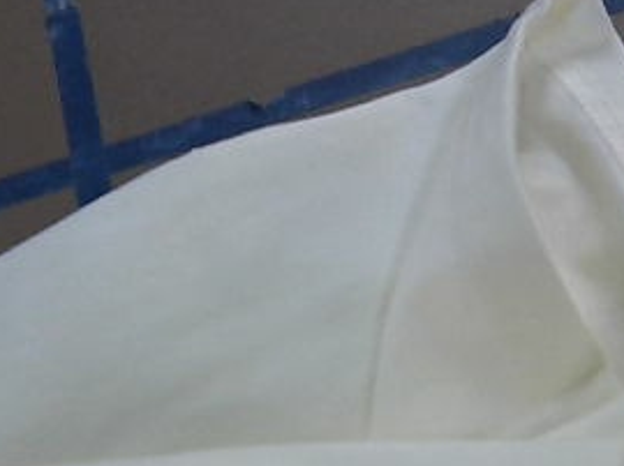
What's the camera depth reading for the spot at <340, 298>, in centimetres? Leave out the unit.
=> 25.3
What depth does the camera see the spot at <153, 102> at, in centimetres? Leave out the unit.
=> 31.1
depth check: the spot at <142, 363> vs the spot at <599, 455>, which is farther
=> spot at <142, 363>
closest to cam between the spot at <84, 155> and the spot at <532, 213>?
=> spot at <532, 213>
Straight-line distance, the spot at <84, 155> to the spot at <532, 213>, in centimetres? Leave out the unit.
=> 13.0
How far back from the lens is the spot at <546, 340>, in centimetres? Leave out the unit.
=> 23.9
